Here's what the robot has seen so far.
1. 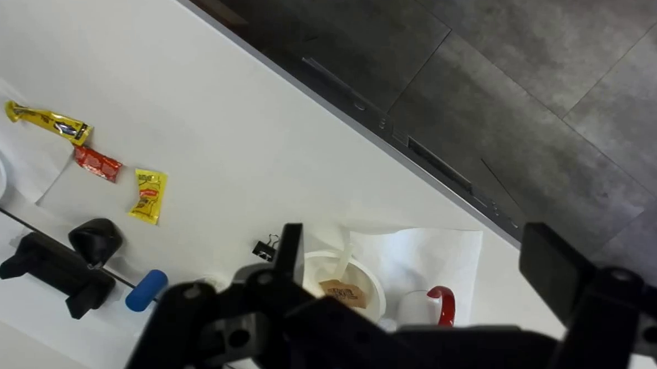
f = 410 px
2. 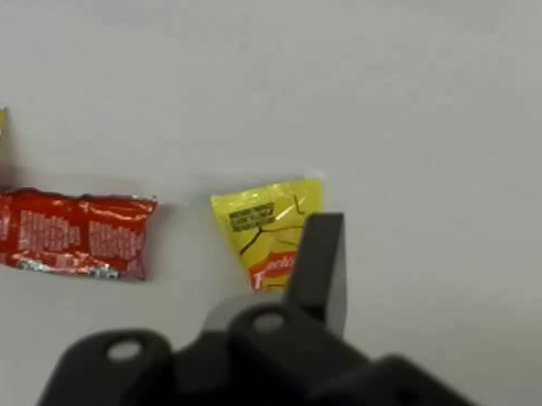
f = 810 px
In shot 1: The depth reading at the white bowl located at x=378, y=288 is 50.5 centimeters.
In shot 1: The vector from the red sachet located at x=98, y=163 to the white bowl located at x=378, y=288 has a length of 39.3 centimeters.
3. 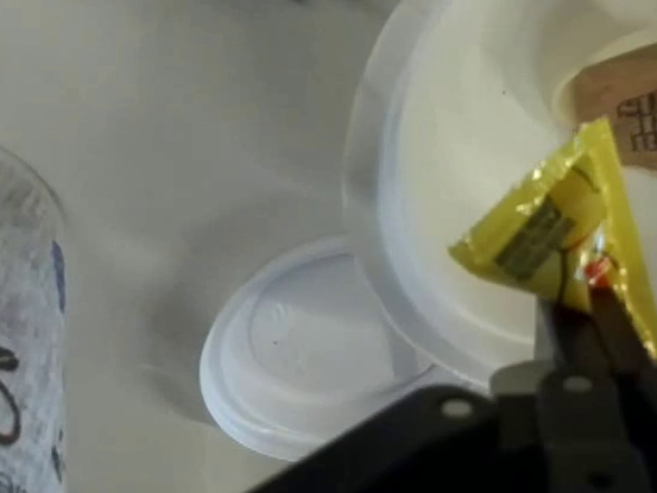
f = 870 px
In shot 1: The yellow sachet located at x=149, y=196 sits 55.5 centimeters from the camera.
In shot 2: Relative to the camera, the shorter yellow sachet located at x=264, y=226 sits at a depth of 29.1 centimeters.
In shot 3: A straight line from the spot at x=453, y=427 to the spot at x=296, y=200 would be 13.9 centimeters long.
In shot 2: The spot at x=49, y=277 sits 31.6 centimeters from the camera.
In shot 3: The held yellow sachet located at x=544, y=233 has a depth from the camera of 15.2 centimeters.
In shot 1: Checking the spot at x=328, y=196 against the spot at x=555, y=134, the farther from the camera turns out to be the spot at x=555, y=134.
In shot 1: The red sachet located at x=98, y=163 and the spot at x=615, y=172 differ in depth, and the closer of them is the red sachet located at x=98, y=163.
